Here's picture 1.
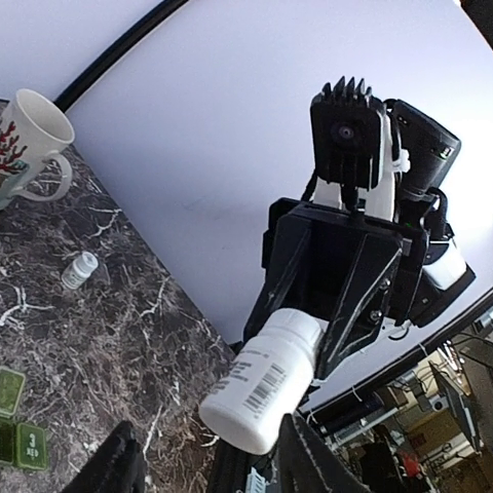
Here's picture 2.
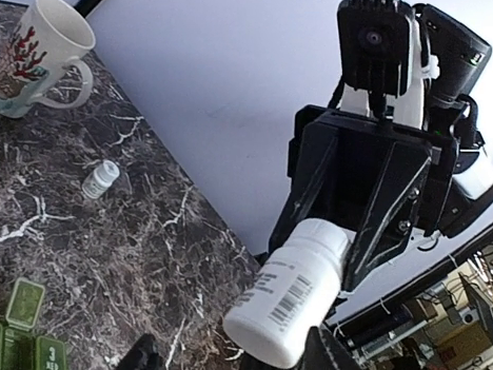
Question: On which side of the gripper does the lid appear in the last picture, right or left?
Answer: left

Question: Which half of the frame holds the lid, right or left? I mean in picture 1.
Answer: left

